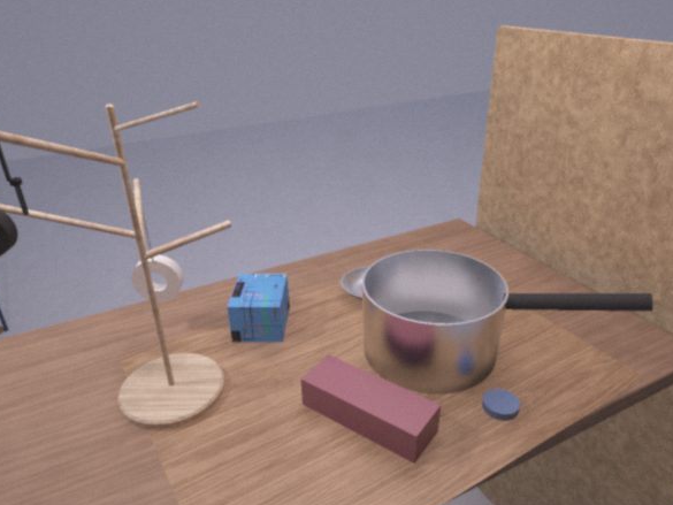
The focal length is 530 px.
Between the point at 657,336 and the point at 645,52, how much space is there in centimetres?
43.0

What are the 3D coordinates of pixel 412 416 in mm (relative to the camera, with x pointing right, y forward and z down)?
(88, 616, 191)

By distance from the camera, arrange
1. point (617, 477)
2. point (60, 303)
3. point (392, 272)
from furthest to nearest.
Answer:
1. point (60, 303)
2. point (617, 477)
3. point (392, 272)

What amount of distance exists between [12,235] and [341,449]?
46.1 centimetres

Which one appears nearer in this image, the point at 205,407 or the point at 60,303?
the point at 205,407

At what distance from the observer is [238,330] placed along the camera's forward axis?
808mm

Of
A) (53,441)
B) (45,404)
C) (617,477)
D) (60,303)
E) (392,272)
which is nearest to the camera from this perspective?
(53,441)

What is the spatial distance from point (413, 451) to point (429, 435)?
0.116ft

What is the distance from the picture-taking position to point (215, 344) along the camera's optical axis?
0.816 m

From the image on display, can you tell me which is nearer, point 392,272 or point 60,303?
point 392,272

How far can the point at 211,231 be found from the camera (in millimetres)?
663

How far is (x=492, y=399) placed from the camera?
683 mm

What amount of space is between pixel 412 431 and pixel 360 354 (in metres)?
0.203

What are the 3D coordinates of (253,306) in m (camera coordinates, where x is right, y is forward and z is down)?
(-0.123, 0.788, 0.080)

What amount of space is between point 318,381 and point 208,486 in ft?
0.573

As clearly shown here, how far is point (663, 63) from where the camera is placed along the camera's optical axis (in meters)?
0.791

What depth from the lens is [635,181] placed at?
87.2 cm

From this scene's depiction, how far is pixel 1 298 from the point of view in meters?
2.481

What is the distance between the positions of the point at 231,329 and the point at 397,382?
0.263 m

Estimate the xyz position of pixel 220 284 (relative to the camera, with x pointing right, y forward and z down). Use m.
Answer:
(-0.212, 0.974, 0.059)

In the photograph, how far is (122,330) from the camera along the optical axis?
2.802ft

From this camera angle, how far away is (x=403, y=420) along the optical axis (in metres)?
0.612
